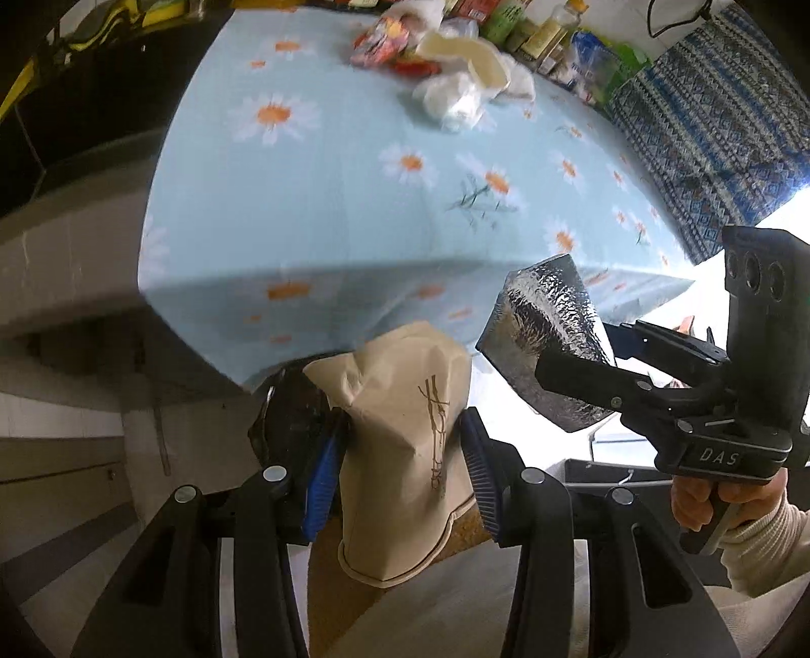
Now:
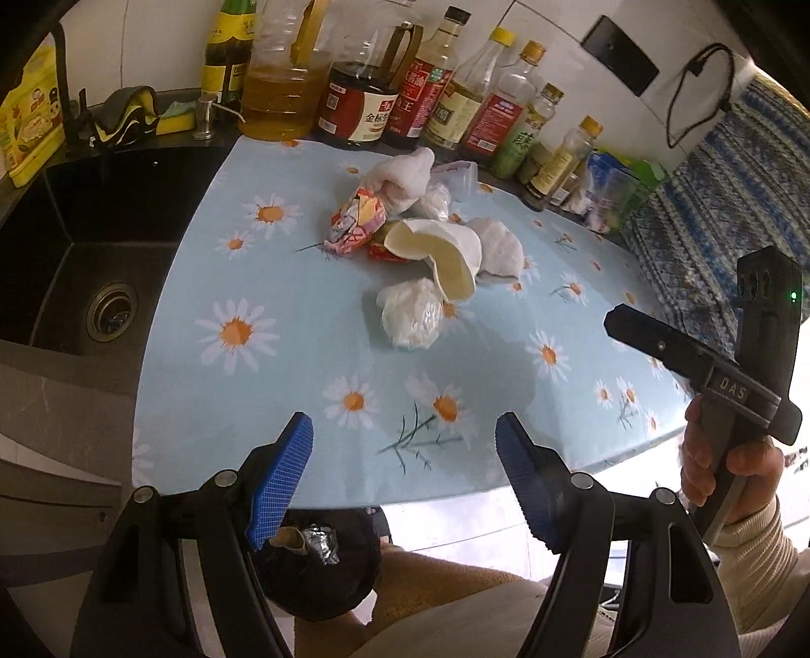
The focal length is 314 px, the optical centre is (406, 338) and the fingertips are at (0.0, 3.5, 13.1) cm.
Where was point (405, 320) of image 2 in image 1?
[450, 98]
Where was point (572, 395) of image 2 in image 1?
[595, 209]
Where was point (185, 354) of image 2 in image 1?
[214, 137]
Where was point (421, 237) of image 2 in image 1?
[453, 43]
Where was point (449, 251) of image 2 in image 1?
[481, 52]
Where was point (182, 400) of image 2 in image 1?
[211, 174]
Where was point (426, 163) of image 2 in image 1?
[438, 5]
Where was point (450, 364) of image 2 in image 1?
[490, 151]
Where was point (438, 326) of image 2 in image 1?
[476, 114]
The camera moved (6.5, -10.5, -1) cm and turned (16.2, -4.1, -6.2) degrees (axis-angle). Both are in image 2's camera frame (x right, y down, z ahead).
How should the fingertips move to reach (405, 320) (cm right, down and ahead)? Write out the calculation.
In image 1: (450, 98)
Lens distortion: too large to triangulate
Estimated depth ≈ 23.3 cm
Right of the camera = (x - centre x) · depth / focal length = (405 - 406) · 23.3 / 314 = -0.1 cm
Down from the camera = (y - centre y) · depth / focal length = (320 - 338) · 23.3 / 314 = -1.3 cm
Offset = (right, down, depth) - fingertips = (-0.1, -1.3, 23.3) - (0.0, 3.5, 13.1) = (-0.1, -4.8, 10.2) cm
If I closed now, would that point be between the fingertips? no
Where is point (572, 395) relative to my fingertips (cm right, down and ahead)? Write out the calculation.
In image 1: (595, 209)
Lens distortion: too large to triangulate
Estimated depth ≈ 30.8 cm
Right of the camera ≈ 18.4 cm
Down from the camera ≈ 6.3 cm
Offset = (right, down, depth) - fingertips = (18.4, 6.3, 30.8) - (0.0, 3.5, 13.1) = (18.4, 2.8, 17.7) cm
If I closed now, would that point be between the fingertips? no
